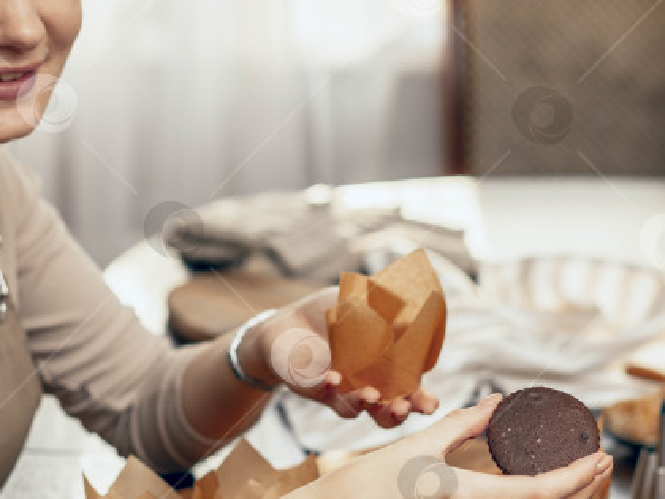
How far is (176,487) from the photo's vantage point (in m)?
1.33

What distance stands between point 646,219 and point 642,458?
44.0 inches

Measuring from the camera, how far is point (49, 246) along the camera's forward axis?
1369 millimetres

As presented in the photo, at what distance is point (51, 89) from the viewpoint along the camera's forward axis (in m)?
1.11

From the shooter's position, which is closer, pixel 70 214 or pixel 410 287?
pixel 410 287

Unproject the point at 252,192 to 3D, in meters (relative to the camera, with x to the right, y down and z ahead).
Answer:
(-0.24, -0.17, 3.94)

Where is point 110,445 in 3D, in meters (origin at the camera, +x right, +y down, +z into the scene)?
(-0.24, 0.21, 1.42)

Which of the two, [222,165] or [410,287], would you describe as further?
[222,165]

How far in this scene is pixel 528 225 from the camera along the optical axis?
7.28ft

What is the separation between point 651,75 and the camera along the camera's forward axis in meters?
2.96

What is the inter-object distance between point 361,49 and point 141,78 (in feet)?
2.14

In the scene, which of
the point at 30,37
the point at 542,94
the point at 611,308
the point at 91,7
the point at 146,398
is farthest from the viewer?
the point at 91,7

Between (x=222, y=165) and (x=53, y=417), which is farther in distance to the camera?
(x=222, y=165)

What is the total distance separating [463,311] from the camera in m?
1.49

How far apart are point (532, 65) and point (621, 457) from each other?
1.74 meters

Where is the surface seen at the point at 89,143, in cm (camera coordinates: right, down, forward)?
(-71, -31, 384)

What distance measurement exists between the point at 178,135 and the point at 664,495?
290 centimetres

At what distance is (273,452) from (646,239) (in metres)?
0.97

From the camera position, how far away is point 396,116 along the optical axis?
13.0 ft

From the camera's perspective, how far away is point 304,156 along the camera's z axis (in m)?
3.93

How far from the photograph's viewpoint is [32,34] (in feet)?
3.36

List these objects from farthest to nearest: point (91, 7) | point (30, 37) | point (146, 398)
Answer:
point (91, 7), point (146, 398), point (30, 37)

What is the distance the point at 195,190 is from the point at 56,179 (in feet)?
1.35
